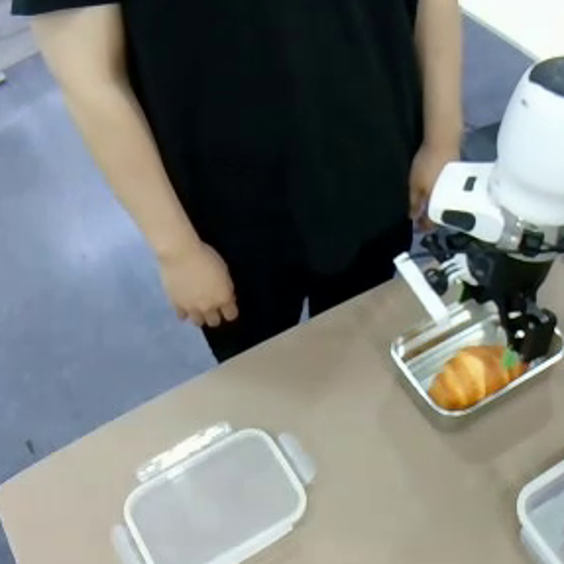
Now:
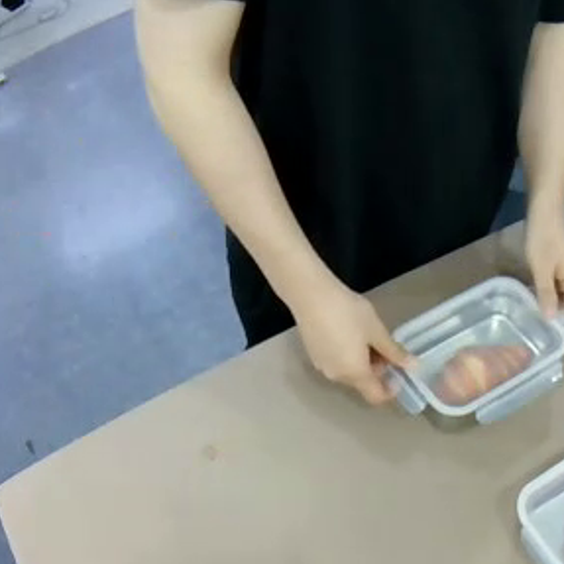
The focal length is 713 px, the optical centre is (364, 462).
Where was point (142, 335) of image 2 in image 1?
[142, 335]
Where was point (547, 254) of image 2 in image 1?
moved
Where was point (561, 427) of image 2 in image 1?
[560, 427]
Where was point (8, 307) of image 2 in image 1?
[8, 307]
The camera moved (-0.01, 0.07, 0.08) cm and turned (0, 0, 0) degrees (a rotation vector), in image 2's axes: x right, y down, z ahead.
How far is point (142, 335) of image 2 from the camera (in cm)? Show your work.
Match in image 1: (142, 335)
Lens distortion: too large to triangulate
Depth ≈ 196.4 cm
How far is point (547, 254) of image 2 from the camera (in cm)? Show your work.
Match in image 1: it moved, so can't triangulate
Depth ≈ 77.7 cm
